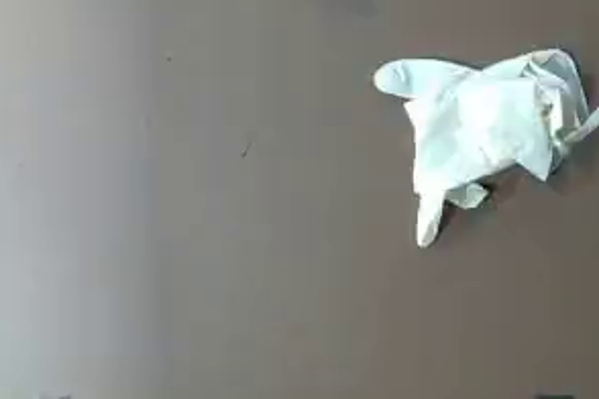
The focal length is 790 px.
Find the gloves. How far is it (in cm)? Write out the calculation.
Location: (485, 127)
Opposite edges: (413, 152), (589, 105)
Size in the image = sqrt((589 - 413)**2 + (152 - 105)**2) = 182 px
Physical size ~ 15.1 cm
Depth = focal length * physical size / size in the image = 790 * 15.1 / 182 = 65.5 cm
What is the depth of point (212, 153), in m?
0.67
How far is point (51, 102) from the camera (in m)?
0.67
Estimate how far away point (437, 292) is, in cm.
67.0
